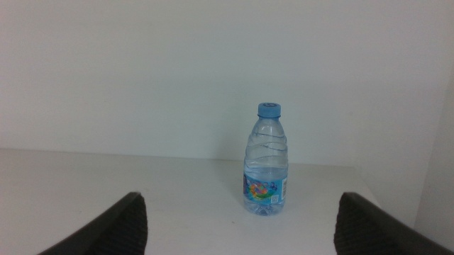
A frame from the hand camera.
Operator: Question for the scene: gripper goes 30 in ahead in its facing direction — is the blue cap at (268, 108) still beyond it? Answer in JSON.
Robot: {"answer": false}
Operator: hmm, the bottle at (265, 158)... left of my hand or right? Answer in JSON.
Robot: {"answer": "right"}
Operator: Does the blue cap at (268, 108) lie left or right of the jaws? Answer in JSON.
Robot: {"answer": "right"}
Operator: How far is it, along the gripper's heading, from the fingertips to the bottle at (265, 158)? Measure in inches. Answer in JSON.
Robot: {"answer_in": 12.4}
